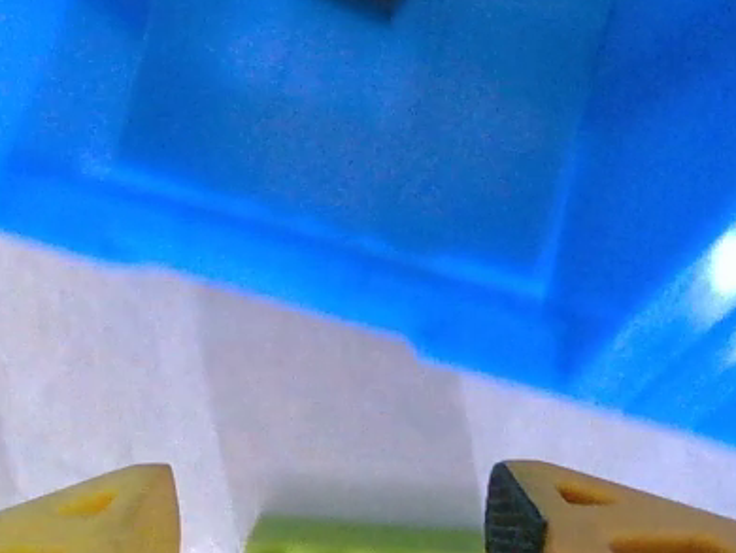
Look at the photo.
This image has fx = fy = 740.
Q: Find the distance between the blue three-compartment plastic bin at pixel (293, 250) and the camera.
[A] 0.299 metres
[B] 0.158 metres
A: [B]
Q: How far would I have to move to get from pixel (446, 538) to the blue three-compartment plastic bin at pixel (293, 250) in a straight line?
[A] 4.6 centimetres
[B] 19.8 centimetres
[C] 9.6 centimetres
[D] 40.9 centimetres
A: [C]
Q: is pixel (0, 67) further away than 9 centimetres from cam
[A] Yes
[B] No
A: [A]
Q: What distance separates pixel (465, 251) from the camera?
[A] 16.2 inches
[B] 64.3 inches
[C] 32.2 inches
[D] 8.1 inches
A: [D]
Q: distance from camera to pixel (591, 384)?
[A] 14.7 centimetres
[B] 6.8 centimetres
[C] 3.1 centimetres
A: [A]
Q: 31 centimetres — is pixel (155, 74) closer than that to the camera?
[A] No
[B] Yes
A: [B]
